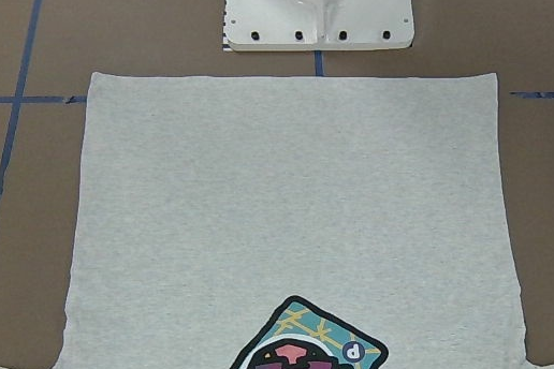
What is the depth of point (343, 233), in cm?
91.2
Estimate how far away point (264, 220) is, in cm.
91.5
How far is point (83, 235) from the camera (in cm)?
89.1
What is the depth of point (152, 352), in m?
0.83
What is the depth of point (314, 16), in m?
1.03
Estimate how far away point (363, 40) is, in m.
1.02
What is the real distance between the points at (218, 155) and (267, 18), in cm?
22.4
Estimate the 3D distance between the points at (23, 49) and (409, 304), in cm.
63.9
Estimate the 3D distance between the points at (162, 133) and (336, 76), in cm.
24.5
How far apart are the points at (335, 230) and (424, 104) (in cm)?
22.9
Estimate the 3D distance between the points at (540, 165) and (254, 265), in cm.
39.2
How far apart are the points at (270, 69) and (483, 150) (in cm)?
31.4
